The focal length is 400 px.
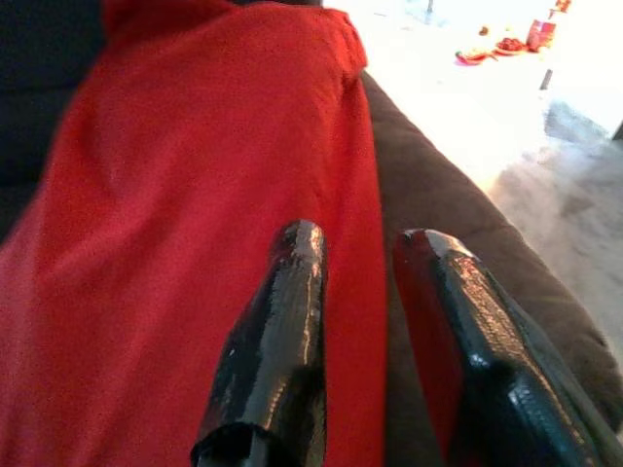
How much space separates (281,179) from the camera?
0.277 m

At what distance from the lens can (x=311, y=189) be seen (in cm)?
27.4

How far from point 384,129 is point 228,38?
7.17 inches

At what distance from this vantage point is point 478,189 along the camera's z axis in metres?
0.350

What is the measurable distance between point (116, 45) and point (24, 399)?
0.408 metres

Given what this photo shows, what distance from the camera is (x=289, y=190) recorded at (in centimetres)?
27.1

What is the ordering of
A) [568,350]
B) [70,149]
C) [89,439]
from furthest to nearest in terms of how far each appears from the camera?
[70,149] > [568,350] > [89,439]

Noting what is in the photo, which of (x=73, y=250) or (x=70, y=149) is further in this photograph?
(x=70, y=149)

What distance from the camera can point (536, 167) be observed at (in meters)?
1.165

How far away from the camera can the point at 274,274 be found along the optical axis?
0.071 meters

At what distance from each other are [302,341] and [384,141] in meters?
0.348

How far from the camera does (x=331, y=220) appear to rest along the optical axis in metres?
0.265

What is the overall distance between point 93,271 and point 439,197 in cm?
26.8

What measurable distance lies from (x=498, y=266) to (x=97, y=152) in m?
0.343

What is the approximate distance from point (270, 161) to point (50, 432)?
0.209 metres

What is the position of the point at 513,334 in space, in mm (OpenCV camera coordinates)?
(31, 16, 59)

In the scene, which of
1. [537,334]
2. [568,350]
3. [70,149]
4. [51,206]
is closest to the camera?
[537,334]

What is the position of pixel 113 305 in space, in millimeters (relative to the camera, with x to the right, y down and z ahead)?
(-120, 47, 236)

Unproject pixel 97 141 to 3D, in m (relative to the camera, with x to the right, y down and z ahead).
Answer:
(-0.193, -0.079, 0.350)

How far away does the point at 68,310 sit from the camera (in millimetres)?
239

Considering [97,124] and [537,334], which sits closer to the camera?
[537,334]

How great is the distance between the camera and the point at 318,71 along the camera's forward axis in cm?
36.4
